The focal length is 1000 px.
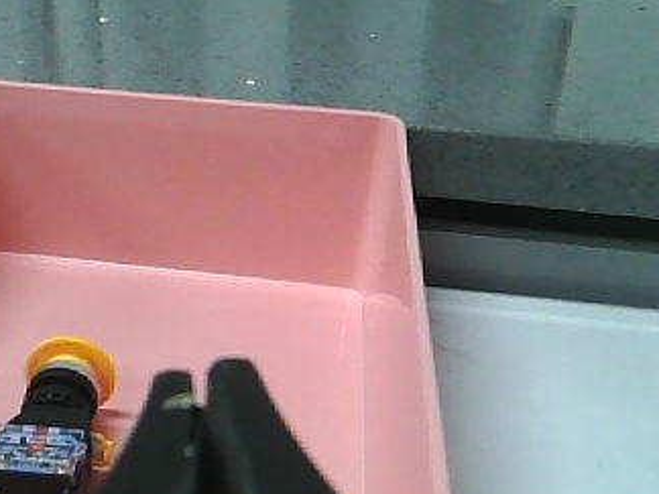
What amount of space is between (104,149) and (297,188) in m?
0.10

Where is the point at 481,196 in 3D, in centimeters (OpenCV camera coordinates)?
(8.0, -2.8, 54.9)

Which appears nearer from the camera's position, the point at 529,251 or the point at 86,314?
the point at 86,314

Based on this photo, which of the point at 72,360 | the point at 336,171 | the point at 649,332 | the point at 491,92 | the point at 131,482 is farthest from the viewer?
the point at 491,92

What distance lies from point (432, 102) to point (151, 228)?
0.17 meters

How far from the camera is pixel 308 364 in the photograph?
19.07 inches

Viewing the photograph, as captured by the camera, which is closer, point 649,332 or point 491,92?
point 649,332

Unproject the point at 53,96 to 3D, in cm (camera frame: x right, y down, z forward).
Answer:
(-14.2, -7.7, 50.2)

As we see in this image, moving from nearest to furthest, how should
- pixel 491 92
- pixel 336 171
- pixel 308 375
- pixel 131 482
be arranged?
1. pixel 131 482
2. pixel 308 375
3. pixel 336 171
4. pixel 491 92

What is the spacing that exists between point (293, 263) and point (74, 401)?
18.4 centimetres

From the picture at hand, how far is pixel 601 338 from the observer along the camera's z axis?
1.794 ft

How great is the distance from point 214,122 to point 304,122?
0.150 feet

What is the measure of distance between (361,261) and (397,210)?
4.08 inches

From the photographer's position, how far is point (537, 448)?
457 millimetres

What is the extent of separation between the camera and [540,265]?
0.57 meters

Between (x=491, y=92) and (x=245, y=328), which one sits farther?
(x=491, y=92)

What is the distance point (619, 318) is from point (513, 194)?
0.291ft

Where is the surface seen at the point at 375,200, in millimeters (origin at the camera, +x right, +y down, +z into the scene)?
(23, -24, 521)

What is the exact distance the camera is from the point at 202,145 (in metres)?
0.51

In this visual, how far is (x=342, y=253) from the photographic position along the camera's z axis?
21.37 inches

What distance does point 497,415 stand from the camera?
0.47 meters

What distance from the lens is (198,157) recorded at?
517 millimetres

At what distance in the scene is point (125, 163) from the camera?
0.52m
